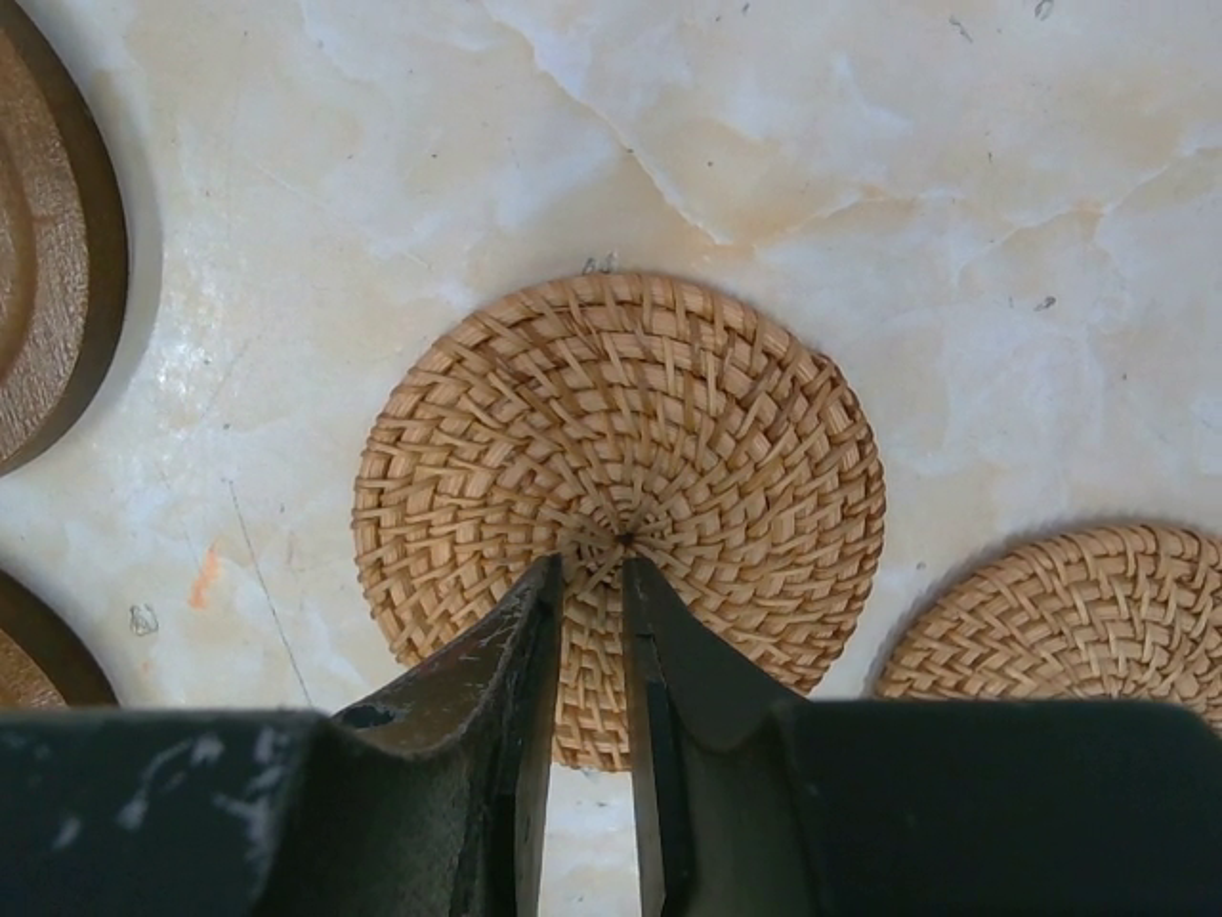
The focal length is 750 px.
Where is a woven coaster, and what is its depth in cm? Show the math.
Location: (600, 419)
Edge pixels: (406, 378), (839, 651)
Size in the image = √((839 − 406)² + (651 − 378)²) = 512 px
Real size ≈ 10.4 cm
Distance = focal length × real size ÷ size in the image = 750 × 10.4 ÷ 512 = 15.2 cm
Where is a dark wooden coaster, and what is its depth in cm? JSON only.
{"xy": [62, 209], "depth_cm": 12.4}
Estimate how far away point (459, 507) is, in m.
0.147
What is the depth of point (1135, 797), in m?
0.032
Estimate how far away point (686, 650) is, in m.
0.093
